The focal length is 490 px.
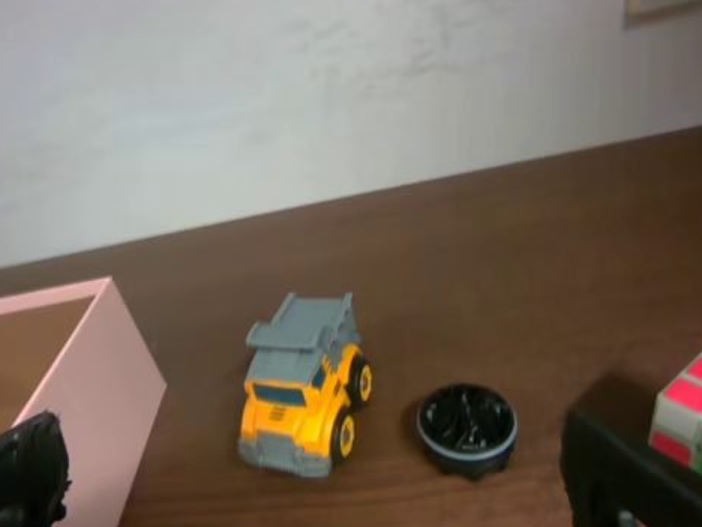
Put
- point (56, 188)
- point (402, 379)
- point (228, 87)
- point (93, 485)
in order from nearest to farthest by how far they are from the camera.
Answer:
point (93, 485) < point (402, 379) < point (228, 87) < point (56, 188)

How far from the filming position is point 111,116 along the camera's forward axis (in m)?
0.560

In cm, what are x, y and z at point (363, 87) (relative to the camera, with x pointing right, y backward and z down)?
(1.3, -57.8, -20.7)

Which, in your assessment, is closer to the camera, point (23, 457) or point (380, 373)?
point (23, 457)

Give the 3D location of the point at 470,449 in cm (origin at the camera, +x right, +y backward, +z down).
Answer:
(6.1, -25.9, 9.6)

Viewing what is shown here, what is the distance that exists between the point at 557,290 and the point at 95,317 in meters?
0.331

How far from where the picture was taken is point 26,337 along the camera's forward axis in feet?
1.113

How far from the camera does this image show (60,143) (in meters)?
0.569

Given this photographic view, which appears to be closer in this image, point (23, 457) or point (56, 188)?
point (23, 457)

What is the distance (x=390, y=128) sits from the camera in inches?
23.83

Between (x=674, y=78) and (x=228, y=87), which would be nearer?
(x=228, y=87)

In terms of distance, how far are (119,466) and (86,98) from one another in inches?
17.74

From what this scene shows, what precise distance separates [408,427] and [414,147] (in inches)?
15.93

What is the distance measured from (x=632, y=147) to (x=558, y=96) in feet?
0.333

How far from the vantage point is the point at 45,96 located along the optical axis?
0.540m

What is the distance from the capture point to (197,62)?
1.778 feet

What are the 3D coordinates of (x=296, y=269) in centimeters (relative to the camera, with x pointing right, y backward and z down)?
(-5.6, -48.4, 0.6)

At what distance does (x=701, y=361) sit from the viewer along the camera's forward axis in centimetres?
24.1

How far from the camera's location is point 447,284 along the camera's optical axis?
0.420 meters

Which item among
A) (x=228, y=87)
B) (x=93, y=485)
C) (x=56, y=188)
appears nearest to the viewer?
(x=93, y=485)

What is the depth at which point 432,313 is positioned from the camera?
39.0 centimetres

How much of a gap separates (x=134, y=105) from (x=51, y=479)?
0.564 m

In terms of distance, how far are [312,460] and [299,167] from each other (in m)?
0.424
